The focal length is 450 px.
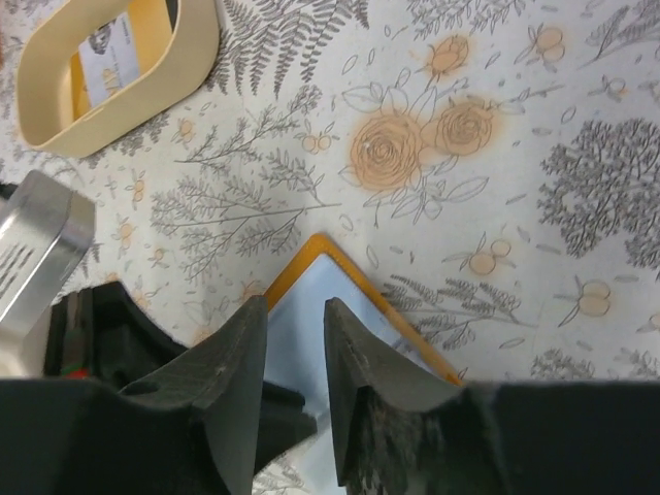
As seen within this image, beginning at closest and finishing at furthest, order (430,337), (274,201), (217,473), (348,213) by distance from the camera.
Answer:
(217,473)
(430,337)
(348,213)
(274,201)

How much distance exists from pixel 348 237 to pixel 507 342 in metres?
0.096

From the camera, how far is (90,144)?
1.100 feet

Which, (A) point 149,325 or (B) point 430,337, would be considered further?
(B) point 430,337

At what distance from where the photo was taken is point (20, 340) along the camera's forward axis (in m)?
0.127

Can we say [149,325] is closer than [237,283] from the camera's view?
Yes

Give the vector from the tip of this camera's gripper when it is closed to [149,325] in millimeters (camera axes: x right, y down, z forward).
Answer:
(-68, 15, 43)

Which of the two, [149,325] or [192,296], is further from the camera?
[192,296]

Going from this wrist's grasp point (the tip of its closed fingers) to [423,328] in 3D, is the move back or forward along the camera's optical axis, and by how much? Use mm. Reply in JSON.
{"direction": "forward", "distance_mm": 78}

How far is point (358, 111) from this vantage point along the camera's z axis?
0.827ft

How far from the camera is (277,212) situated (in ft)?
0.893

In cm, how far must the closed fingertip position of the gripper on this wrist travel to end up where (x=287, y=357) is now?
10.9

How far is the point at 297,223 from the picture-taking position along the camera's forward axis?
10.42 inches

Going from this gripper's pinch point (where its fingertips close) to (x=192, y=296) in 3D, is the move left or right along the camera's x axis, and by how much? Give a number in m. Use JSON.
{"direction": "left", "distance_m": 0.083}

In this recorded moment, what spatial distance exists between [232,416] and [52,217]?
8.9cm

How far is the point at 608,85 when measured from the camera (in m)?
0.199

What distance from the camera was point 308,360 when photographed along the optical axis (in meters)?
0.243

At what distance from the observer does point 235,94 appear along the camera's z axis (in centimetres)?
29.4

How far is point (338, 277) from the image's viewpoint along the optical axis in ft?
0.788

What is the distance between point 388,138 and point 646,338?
14.6 centimetres

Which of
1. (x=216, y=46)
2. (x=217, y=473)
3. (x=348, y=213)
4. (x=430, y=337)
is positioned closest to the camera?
(x=217, y=473)

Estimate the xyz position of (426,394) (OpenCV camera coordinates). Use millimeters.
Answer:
(15, 23, 71)

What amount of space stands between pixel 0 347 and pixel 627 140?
24.3 centimetres

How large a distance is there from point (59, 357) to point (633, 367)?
221 mm

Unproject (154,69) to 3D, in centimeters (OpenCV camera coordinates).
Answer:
(-10.9, -11.0, 26.9)

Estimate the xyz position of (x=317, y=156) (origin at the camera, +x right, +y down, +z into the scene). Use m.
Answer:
(-0.008, -0.053, 0.262)
